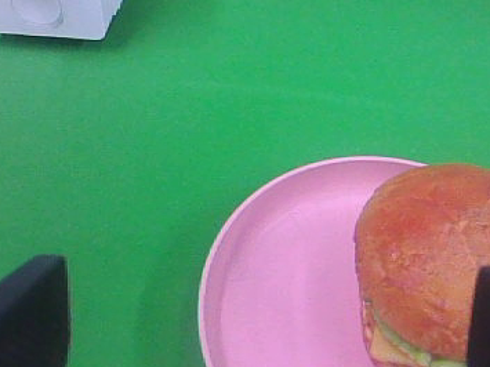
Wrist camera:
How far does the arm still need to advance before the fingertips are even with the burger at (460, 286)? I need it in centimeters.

15.6 cm

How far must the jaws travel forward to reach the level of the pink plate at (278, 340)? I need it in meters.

0.205 m

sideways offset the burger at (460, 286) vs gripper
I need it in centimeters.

Right by 8.3 cm

